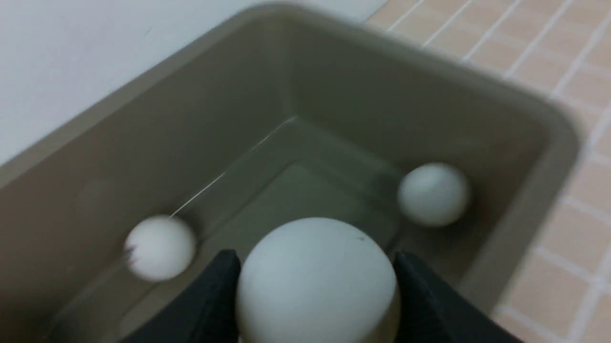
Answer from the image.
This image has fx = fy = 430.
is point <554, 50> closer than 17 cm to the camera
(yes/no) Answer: No.
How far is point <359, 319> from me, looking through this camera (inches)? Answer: About 3.6 in.
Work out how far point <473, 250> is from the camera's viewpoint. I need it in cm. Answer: About 27.0 cm.
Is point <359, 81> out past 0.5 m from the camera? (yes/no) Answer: No.
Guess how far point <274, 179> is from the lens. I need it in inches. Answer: About 12.8 in.
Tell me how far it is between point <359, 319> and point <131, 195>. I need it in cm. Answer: About 22.6 cm.
